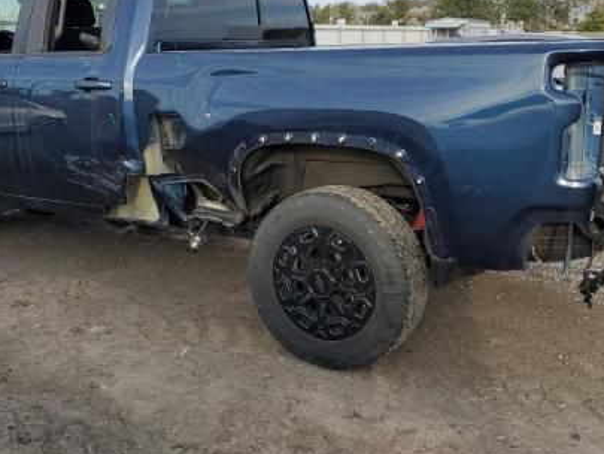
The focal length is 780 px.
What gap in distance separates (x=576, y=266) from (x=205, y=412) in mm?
2894

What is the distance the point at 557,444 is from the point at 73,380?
2049 mm

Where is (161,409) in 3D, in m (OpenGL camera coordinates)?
(-0.58, -0.76, -3.25)

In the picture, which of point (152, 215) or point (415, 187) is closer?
point (415, 187)

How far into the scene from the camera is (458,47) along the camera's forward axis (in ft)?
10.1

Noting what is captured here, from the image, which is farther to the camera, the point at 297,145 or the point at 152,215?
the point at 152,215

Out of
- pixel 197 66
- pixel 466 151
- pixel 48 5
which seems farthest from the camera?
pixel 48 5

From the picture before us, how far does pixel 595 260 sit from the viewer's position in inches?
213

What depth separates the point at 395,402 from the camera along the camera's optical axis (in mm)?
3367

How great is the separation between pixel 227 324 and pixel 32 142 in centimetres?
151

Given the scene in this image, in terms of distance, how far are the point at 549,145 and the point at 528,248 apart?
491 millimetres

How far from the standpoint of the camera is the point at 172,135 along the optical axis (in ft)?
12.8

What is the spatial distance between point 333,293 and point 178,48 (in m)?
1.68

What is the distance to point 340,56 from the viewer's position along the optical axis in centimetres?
331

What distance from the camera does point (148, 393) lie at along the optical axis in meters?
3.40

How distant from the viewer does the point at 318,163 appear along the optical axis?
387cm

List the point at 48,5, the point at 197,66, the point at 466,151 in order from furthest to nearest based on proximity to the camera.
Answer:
the point at 48,5
the point at 197,66
the point at 466,151

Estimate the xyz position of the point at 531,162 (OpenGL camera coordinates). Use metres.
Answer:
(0.87, 0.25, -3.00)

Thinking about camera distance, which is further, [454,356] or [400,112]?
[454,356]

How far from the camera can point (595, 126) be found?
305cm

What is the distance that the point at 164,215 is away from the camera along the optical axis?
4.22m

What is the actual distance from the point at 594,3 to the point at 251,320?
54.2 m

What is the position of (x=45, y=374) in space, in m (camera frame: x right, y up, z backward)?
(-1.18, -0.68, -3.57)
